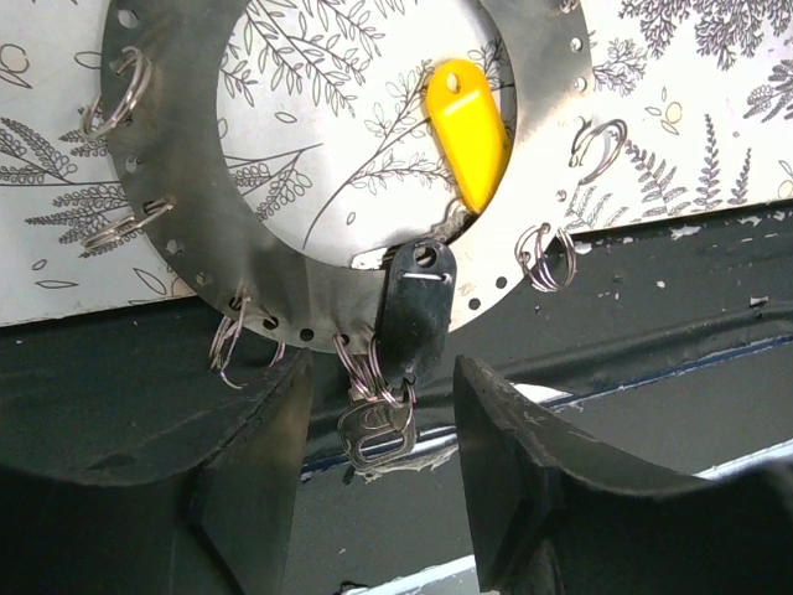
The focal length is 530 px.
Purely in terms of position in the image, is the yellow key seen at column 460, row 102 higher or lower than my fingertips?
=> higher
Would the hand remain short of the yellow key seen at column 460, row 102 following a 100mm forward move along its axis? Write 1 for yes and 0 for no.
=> 0
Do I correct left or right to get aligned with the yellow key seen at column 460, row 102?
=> right
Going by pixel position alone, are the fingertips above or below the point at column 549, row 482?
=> above
